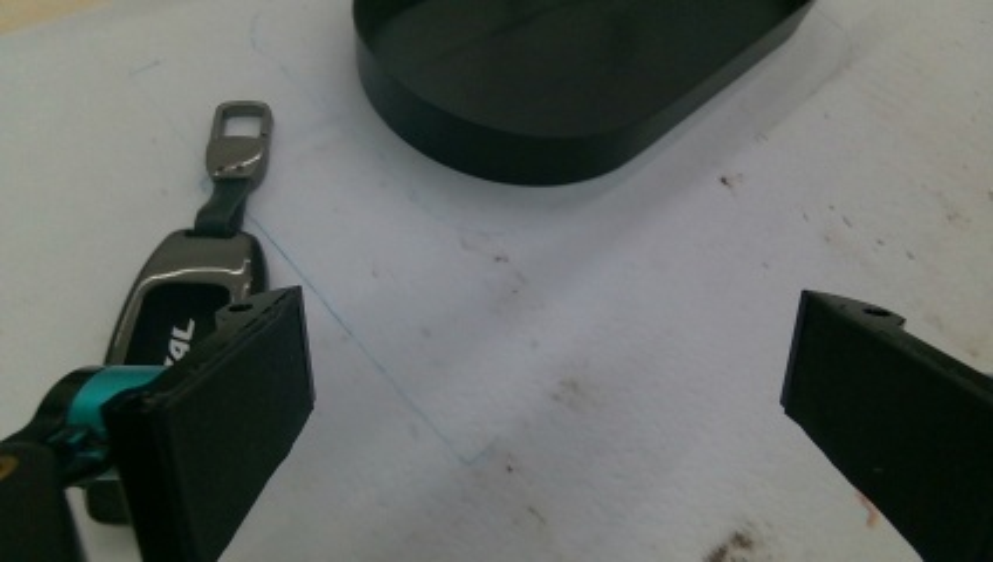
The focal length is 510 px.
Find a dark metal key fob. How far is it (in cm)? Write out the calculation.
Location: (202, 275)
Opposite edges: (178, 230), (264, 271)
Size in the image = √((264 − 178)² + (271 − 230)²) = 95 px
True size ≈ 3.2 cm
Depth = focal length × true size / size in the image = 510 × 3.2 / 95 = 17.2 cm
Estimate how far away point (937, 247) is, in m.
0.233
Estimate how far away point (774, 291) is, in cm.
20.9
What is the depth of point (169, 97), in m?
0.212
